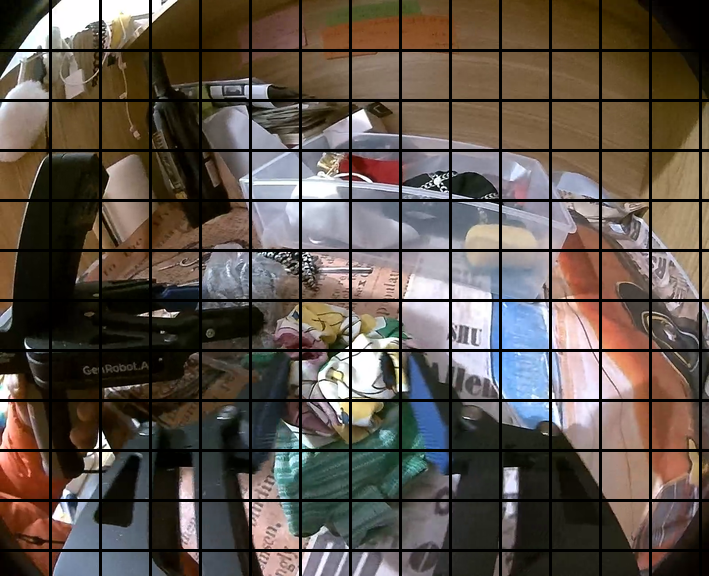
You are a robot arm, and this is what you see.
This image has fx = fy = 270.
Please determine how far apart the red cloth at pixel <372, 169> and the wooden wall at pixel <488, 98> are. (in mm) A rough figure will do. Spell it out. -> two hundred thirteen millimetres
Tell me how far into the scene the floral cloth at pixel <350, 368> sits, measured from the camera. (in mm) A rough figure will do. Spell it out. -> one hundred eight millimetres
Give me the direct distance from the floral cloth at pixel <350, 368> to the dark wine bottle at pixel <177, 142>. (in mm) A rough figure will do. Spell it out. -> three hundred sixty-nine millimetres
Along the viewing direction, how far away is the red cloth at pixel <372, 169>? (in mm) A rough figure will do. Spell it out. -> two hundred eighty millimetres
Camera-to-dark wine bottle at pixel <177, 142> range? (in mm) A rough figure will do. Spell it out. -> two hundred seventy-six millimetres
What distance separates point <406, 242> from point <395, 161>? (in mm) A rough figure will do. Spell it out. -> one hundred fifty-three millimetres
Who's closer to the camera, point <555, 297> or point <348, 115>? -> point <555, 297>
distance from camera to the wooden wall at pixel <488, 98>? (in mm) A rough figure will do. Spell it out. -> two hundred sixty-eight millimetres
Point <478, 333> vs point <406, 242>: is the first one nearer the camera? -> yes
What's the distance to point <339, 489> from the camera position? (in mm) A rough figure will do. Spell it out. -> eighty-six millimetres
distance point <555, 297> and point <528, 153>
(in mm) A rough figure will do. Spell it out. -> two hundred fifty-four millimetres
